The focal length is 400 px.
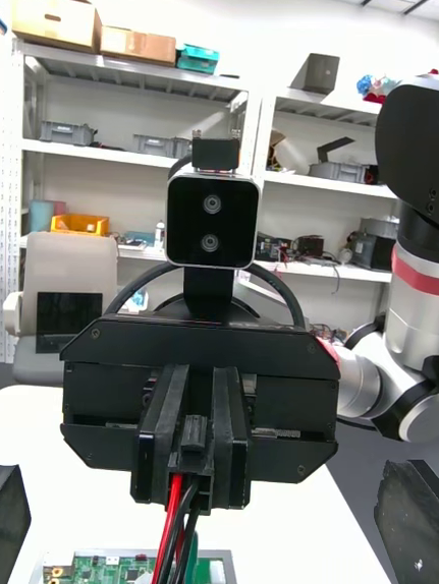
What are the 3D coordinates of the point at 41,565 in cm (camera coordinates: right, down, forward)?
(-16.9, 26.0, 37.0)

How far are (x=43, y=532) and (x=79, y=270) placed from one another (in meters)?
1.45

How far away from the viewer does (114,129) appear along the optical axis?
265.3 centimetres

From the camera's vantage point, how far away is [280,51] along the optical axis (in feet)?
8.84

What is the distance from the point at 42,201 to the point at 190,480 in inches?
107.93

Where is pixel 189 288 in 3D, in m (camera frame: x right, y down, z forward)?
(-0.016, -0.002, 0.218)

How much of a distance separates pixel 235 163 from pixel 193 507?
143 millimetres

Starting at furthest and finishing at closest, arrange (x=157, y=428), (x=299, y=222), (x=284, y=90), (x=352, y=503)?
(x=299, y=222)
(x=284, y=90)
(x=352, y=503)
(x=157, y=428)

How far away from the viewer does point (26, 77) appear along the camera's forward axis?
227.1cm

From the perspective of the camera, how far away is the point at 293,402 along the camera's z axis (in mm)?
172

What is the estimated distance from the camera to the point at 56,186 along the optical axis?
273.1 centimetres

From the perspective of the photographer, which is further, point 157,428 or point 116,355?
point 116,355

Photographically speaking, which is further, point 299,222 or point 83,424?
point 299,222

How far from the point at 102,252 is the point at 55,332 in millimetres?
440

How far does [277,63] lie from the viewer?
8.877ft

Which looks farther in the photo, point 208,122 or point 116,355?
point 208,122

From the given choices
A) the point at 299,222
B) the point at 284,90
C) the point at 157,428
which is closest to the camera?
the point at 157,428

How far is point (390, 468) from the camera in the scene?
10.4 centimetres

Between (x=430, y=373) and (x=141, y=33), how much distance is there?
228.1cm

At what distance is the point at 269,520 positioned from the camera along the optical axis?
0.66m

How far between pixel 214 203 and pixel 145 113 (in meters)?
2.79

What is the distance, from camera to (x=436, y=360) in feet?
1.17

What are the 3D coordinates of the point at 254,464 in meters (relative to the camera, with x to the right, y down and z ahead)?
(0.015, 0.073, 0.167)
